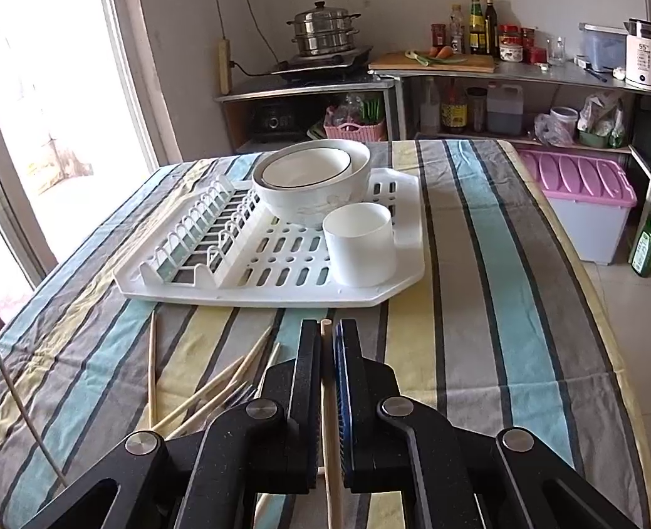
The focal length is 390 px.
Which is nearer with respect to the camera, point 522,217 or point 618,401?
point 618,401

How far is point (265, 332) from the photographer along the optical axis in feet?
1.200

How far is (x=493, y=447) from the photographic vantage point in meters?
0.067

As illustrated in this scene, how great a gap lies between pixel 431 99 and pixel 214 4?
999 mm

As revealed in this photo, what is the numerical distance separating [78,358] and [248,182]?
1.290ft

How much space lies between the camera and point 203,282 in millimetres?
417

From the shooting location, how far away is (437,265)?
0.410 metres

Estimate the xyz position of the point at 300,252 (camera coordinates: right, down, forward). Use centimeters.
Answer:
(-3.0, -1.4, 45.6)

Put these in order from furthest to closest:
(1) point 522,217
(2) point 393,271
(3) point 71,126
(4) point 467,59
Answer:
(3) point 71,126 → (4) point 467,59 → (1) point 522,217 → (2) point 393,271

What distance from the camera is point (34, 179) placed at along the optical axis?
9.548ft

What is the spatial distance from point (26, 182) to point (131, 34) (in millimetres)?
2825

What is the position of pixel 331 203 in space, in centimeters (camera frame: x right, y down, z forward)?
(0.7, -7.0, 43.8)

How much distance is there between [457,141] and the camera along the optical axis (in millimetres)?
668

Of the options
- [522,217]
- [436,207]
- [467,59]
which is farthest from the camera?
[467,59]

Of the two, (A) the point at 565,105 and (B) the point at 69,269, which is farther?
(A) the point at 565,105

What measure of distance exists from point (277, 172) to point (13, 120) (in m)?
2.888

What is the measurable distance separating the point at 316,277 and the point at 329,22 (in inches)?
50.16

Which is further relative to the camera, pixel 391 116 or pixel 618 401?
pixel 391 116

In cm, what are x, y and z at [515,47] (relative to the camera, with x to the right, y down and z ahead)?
(74.8, -82.9, 119.2)

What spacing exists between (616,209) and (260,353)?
1.359 m

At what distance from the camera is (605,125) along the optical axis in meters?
1.209

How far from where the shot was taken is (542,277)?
0.361 metres

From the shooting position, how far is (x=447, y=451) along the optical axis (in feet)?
0.210
